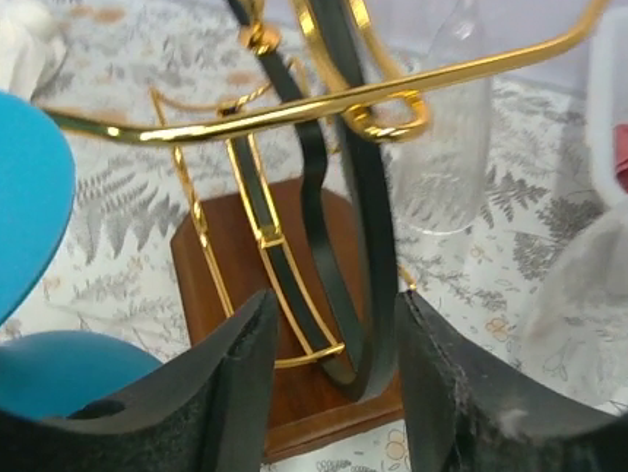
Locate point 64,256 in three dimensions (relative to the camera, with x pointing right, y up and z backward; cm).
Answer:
(-18.5, -1.5, -43.2)

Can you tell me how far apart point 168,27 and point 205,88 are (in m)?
0.141

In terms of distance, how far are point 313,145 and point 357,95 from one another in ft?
0.263

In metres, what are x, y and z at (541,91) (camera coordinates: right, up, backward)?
(0.229, 0.146, -0.563)

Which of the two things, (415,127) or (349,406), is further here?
(349,406)

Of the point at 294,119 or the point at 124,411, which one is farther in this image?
the point at 294,119

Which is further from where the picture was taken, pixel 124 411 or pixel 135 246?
pixel 135 246

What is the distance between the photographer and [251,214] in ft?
1.283

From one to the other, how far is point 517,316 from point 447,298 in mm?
48

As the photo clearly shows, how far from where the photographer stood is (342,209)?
17.41 inches

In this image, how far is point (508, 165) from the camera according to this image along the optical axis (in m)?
0.487

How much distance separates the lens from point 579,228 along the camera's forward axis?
1.429 ft

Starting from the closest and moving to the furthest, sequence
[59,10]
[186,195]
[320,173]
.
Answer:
[320,173] < [186,195] < [59,10]

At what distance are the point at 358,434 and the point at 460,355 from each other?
0.253 metres

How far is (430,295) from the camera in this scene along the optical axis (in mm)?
397

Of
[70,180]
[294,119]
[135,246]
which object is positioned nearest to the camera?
[70,180]

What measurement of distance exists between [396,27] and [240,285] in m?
0.385

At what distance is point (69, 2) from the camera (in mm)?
713

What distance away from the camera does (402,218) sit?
0.439 metres

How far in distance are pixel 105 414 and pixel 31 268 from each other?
27 mm

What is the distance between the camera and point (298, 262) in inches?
15.21

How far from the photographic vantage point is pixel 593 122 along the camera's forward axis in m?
0.358

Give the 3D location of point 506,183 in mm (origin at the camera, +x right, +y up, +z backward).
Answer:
(161, 44, -473)
